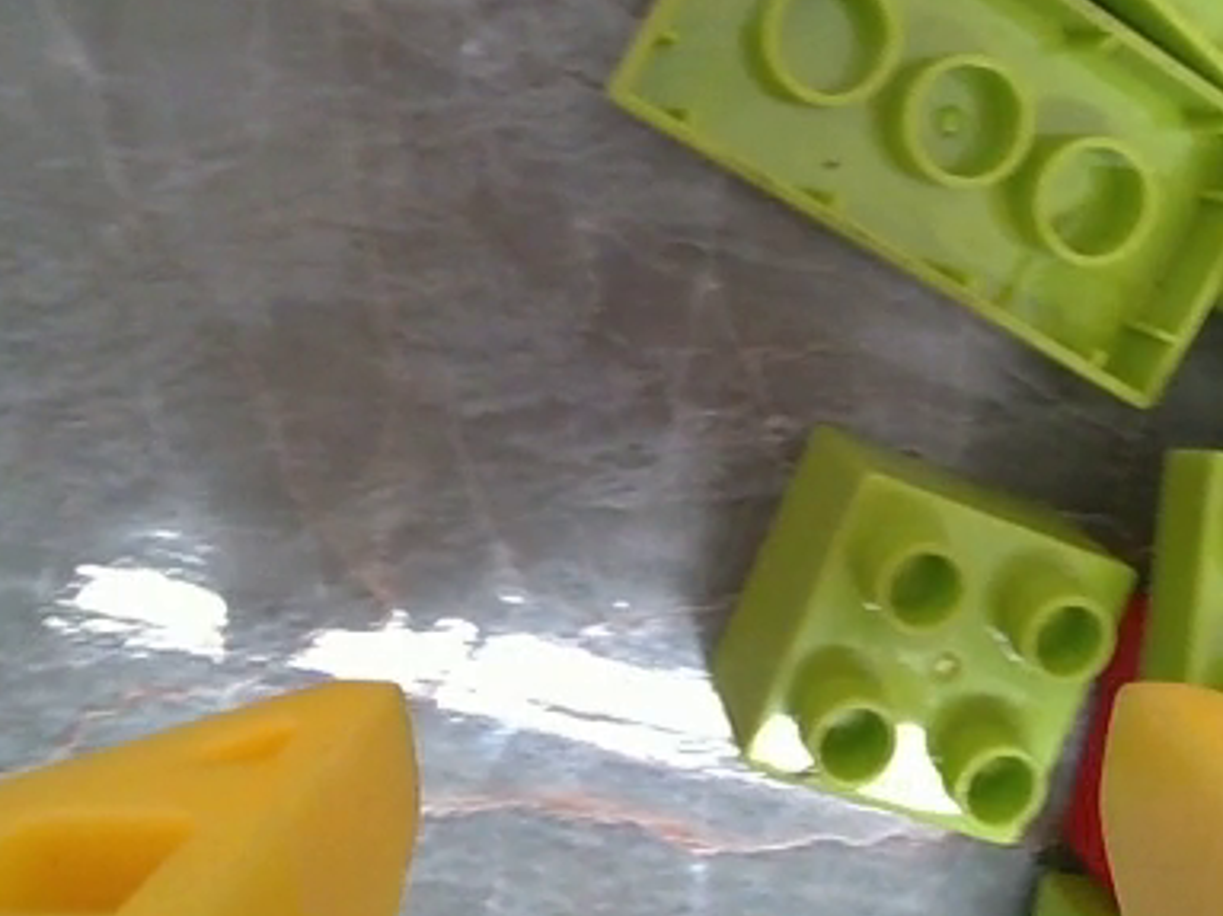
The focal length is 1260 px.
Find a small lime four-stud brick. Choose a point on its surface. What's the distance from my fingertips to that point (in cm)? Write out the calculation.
Where the fingertips would meet: at (757, 742), depth ~ 9.4 cm
Small lime four-stud brick: at (924, 627), depth ~ 11.8 cm
Forward = object depth - fingertip depth = 11.8 - 9.4 = 2.4 cm
Right of the fingertips ~ 1.6 cm
Down from the fingertips ~ -0.2 cm
Distance = sqrt(forward**2 + right**2 + down**2) = sqrt(2.4**2 + 1.6**2 + (-0.2)**2) = 2.9 cm
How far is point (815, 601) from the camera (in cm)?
11.9
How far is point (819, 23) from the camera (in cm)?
12.1
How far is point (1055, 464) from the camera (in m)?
0.143
